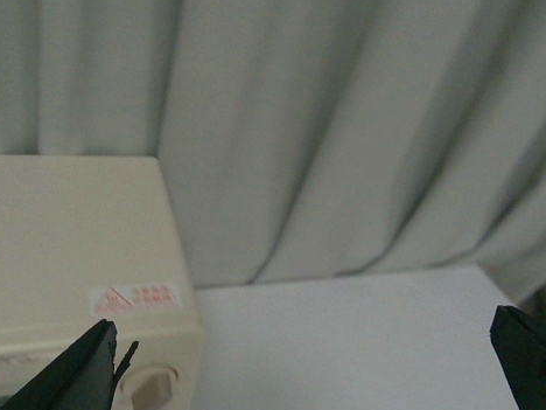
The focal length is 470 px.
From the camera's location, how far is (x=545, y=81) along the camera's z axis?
1.580ft

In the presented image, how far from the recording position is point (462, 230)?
0.625m

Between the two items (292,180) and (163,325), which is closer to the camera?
(163,325)

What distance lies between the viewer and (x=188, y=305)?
0.294 meters

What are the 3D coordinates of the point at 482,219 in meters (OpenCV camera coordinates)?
(0.271, 0.019, 0.615)

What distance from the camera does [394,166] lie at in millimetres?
486

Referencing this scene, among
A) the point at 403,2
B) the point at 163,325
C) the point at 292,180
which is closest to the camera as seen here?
the point at 163,325

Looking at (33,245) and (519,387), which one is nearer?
(519,387)

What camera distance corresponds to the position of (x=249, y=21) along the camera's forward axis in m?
0.364

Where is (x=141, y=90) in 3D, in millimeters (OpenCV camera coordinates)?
(-111, -96, 389)

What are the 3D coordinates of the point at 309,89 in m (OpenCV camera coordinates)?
(0.034, -0.108, 0.440)

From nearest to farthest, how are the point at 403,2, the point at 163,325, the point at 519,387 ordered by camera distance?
the point at 519,387, the point at 163,325, the point at 403,2

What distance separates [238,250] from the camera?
0.548 metres

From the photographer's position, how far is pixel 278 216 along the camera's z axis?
528 millimetres

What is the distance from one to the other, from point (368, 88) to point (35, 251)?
0.300 meters

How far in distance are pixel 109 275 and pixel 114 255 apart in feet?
0.066

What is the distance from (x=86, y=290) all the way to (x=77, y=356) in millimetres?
220

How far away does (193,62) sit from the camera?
14.55 inches

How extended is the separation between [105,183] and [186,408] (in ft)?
0.618

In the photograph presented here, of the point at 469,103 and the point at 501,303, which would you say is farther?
the point at 501,303

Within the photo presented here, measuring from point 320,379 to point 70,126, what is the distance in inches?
14.63

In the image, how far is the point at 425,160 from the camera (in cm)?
53.5

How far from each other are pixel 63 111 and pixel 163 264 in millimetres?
157
